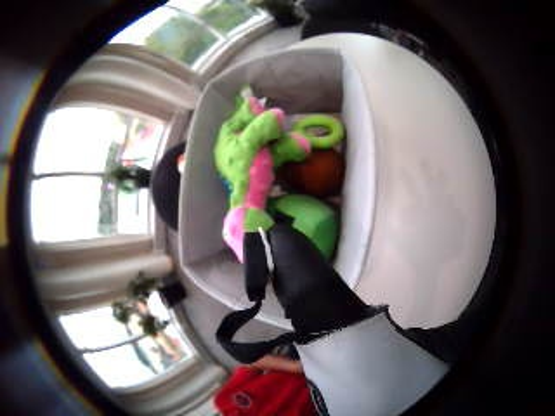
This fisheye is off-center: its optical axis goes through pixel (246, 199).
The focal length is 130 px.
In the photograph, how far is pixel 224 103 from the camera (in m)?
0.239

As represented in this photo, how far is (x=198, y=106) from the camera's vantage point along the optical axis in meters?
0.205

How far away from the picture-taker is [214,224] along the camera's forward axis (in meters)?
0.236

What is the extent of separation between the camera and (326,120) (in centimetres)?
15.9

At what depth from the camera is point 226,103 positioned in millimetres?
241

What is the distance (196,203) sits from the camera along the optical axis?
21.2cm

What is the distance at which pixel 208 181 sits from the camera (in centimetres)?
22.5
